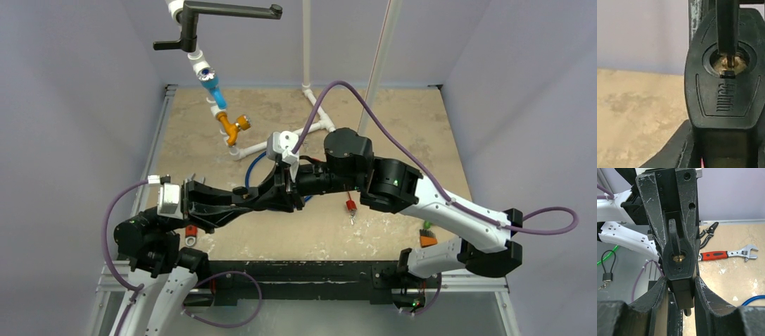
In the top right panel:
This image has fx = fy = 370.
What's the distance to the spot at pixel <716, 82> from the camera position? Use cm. Roughly 11 cm from the viewpoint.
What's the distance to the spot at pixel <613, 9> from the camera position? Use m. Maybe 0.97 m.
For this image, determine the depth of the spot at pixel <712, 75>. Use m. 0.12 m.
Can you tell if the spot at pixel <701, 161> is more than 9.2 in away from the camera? no
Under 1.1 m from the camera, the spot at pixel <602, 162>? yes
